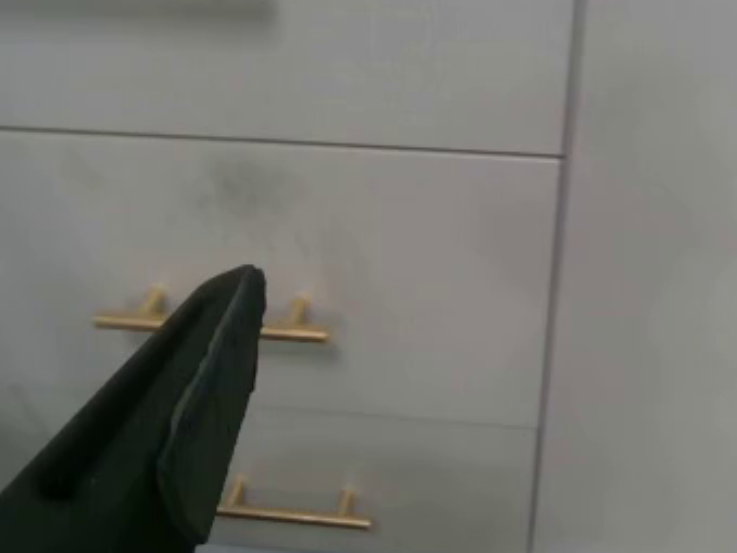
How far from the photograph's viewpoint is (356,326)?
19.07 inches

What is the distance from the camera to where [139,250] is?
467 millimetres

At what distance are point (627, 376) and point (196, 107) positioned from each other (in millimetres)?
323

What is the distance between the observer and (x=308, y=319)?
0.486 meters

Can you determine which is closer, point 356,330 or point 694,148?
point 694,148

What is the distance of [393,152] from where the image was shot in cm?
38.1

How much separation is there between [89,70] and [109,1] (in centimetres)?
4.2

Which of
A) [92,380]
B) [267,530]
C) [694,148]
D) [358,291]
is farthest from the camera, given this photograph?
[267,530]

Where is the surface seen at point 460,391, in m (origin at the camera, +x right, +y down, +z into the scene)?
(0.068, 0.085, 0.517)

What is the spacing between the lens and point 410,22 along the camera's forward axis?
330 millimetres

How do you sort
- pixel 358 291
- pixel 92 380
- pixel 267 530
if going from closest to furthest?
pixel 358 291 < pixel 92 380 < pixel 267 530

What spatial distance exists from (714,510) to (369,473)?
1.005ft

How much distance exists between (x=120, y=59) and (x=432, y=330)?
238 mm

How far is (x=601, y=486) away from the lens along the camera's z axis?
582 mm

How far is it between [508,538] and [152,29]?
1.783ft

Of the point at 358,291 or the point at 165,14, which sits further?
the point at 358,291

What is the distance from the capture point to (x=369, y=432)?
575 millimetres

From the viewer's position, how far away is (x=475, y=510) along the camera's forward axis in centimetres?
64.2

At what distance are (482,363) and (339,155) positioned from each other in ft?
0.611

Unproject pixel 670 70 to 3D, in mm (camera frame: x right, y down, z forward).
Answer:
(141, -97, 318)

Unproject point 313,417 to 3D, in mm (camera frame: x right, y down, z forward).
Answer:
(-42, 112, 572)

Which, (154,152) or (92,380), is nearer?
(154,152)

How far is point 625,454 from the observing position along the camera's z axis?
0.543 meters
